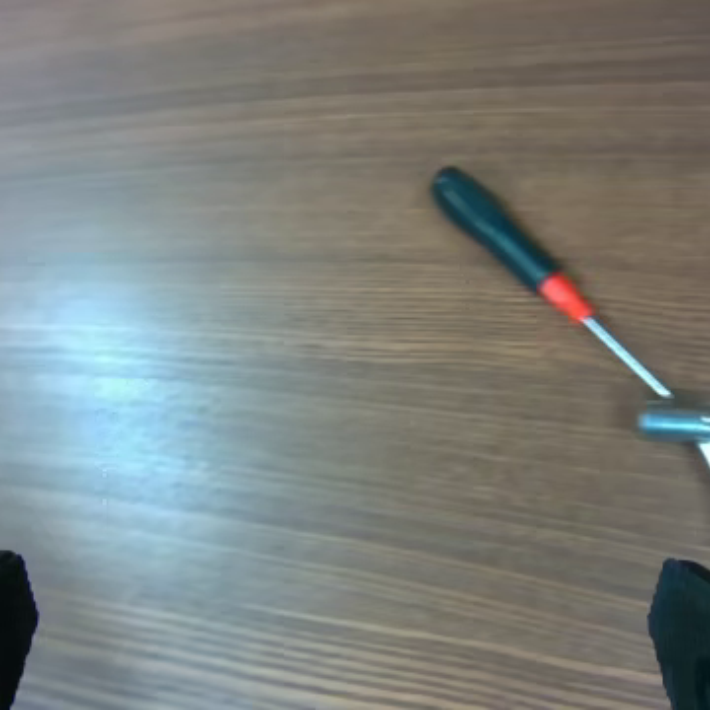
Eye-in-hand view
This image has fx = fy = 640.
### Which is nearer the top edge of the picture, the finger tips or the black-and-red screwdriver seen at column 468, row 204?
The black-and-red screwdriver seen at column 468, row 204

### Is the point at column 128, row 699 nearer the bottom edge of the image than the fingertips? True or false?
True

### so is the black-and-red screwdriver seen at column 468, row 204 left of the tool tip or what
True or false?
False

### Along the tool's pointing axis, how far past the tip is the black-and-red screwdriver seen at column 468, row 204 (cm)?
Roughly 22.9 cm

